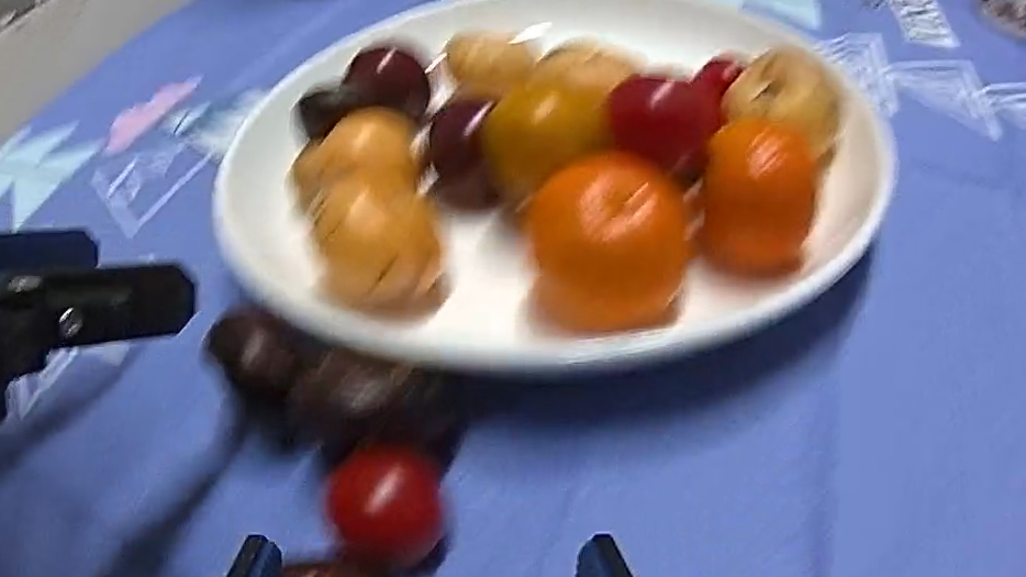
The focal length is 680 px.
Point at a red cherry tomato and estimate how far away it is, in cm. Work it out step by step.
Pixel: (385, 491)
Edges: (385, 445), (385, 565)
Size in the image = 565 - 445 = 120 px
True size ~ 2.8 cm
Depth = focal length * true size / size in the image = 680 * 2.8 / 120 = 15.9 cm
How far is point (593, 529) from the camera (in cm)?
16.4
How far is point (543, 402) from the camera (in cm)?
19.2
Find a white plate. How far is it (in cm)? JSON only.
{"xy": [257, 228], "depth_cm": 23.8}
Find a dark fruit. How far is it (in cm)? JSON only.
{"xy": [385, 74], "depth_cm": 26.7}
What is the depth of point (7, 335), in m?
0.110
